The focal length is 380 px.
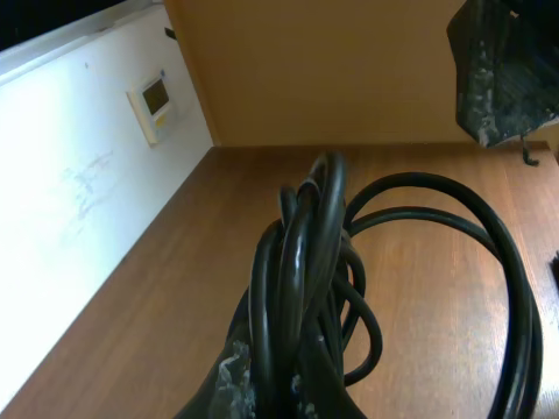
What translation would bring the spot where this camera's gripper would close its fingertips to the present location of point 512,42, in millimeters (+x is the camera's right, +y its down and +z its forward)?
(90, -98, 49)

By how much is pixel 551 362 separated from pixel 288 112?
2.359 ft

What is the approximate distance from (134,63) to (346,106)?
18.51 inches

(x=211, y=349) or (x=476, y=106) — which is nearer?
(x=476, y=106)

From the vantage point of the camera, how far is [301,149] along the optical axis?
96.1cm

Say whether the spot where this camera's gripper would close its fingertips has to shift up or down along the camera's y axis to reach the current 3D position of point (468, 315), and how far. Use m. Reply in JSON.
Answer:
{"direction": "down", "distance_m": 0.112}

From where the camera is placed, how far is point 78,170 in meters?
0.650

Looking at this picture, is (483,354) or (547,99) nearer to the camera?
(547,99)

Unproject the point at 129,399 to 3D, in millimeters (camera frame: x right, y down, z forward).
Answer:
(-205, 261, 515)

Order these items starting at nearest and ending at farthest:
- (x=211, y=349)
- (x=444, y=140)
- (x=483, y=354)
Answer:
(x=483, y=354) → (x=211, y=349) → (x=444, y=140)

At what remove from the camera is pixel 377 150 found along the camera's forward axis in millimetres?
889

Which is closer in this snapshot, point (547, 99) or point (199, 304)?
point (547, 99)

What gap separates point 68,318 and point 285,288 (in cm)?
67.4

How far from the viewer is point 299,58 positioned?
848mm

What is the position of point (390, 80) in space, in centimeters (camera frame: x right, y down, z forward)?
(24.1, -27.9, 81.5)

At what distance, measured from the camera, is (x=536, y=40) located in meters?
0.148

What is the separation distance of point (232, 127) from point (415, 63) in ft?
1.580

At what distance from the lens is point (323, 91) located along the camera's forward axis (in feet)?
2.883

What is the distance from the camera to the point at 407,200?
0.725m

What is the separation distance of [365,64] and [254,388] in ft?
2.762

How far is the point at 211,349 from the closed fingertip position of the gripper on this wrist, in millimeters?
499

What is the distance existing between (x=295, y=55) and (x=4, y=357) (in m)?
0.769

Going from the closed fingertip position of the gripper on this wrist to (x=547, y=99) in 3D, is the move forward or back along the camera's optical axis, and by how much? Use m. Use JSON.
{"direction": "forward", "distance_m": 0.042}

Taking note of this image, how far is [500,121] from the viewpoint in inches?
4.98

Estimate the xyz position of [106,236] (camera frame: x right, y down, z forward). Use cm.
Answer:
(-32.7, 5.2, 71.6)

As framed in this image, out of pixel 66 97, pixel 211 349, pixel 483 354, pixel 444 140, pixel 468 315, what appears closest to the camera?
pixel 483 354

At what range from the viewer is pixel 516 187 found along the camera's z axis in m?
0.697
